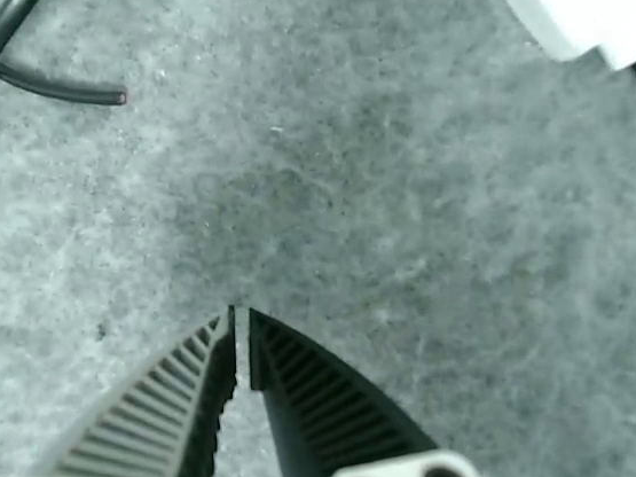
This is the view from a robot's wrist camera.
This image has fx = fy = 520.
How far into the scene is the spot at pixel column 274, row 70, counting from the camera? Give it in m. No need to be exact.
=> 0.11 m
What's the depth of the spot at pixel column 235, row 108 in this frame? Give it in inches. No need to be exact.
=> 4 in
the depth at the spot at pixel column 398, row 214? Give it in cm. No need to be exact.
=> 11 cm
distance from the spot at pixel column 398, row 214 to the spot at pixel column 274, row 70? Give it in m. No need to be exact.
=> 0.04 m
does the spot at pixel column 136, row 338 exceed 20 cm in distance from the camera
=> no
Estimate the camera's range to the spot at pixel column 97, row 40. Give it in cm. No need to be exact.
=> 11 cm
